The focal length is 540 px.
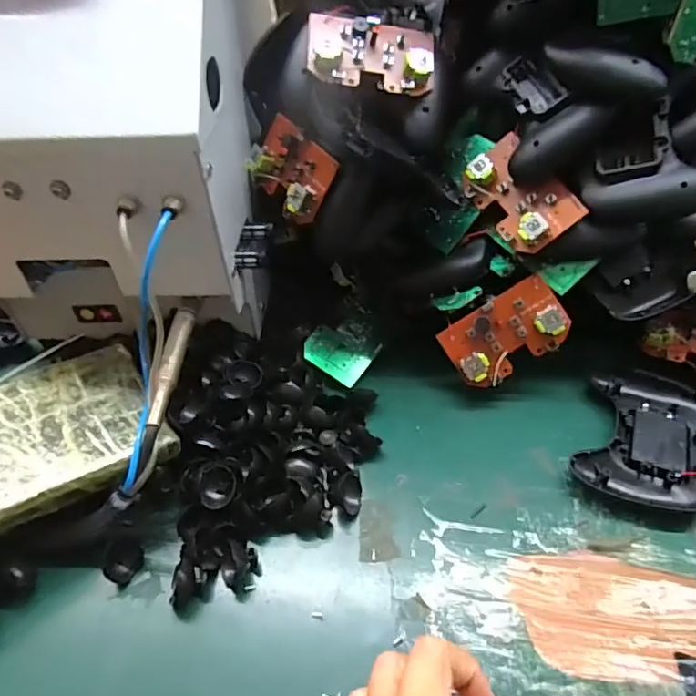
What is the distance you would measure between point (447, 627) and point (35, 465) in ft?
0.907

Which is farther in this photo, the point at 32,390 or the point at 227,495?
the point at 32,390

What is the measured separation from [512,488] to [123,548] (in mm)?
265

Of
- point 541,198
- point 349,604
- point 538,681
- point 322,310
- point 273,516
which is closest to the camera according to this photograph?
point 538,681

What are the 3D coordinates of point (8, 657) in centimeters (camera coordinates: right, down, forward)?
(-19.7, 17.9, 31.6)

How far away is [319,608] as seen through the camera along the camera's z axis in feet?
1.075

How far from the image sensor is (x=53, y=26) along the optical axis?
353mm

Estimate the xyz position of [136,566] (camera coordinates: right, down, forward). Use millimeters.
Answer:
(-136, 140, 350)

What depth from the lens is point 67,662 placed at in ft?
1.030

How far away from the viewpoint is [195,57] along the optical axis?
333 mm

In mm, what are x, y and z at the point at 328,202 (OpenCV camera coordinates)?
(-14, -107, 402)

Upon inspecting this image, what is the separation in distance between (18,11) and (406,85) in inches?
10.18

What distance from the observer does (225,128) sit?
0.385m

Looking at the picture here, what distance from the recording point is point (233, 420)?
406 mm

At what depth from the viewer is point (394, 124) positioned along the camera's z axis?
0.400 metres

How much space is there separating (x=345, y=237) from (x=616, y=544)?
0.923 feet

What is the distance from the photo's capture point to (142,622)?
0.329 meters

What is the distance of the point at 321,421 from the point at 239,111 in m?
0.249

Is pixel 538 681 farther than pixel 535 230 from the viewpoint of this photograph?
No

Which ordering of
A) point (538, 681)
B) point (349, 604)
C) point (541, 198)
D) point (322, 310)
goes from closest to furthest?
1. point (538, 681)
2. point (349, 604)
3. point (541, 198)
4. point (322, 310)

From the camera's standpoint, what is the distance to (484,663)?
0.303m

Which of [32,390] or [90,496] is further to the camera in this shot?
[32,390]

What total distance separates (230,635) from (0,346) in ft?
1.184
